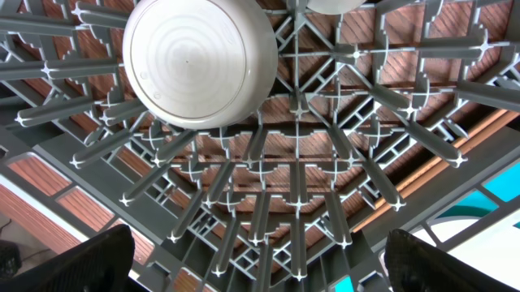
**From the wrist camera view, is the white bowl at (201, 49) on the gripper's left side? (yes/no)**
Yes

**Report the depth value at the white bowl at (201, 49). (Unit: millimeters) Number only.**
174

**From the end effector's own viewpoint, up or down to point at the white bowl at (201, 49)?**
up

